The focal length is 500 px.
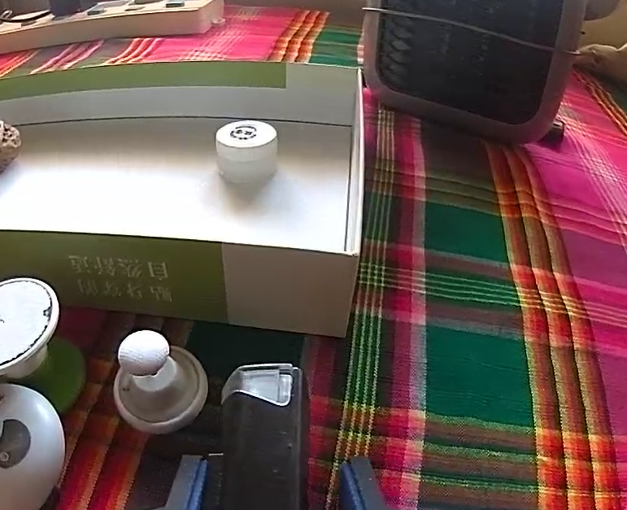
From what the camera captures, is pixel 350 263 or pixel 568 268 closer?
pixel 350 263

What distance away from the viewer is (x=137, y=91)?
25.3cm

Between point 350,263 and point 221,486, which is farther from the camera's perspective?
point 350,263

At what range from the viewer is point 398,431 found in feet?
0.437

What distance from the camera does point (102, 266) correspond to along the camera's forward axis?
0.143 metres

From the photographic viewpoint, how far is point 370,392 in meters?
0.143

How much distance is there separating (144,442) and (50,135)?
20.6 cm

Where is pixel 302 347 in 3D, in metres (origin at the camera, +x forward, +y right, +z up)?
(0.153, -0.003, -0.029)

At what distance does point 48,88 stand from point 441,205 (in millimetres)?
223

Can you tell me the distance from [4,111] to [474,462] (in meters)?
0.310

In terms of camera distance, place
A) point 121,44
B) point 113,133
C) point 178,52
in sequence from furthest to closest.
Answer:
point 121,44 > point 178,52 > point 113,133

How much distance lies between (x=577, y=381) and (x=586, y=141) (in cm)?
22.1

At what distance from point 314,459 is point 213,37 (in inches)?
15.12

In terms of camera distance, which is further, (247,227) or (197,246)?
(247,227)

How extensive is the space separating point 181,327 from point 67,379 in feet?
0.133

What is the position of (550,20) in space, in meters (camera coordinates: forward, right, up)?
(0.214, 0.120, 0.123)

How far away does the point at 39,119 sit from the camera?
0.264 m

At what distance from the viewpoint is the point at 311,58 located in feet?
1.195

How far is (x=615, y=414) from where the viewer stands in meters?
0.141

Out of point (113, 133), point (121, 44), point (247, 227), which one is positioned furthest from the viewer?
point (121, 44)

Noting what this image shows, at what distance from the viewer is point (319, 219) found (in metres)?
0.200

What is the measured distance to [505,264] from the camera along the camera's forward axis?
192mm

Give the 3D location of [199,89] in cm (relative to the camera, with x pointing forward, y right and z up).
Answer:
(25.1, -5.8, 9.0)
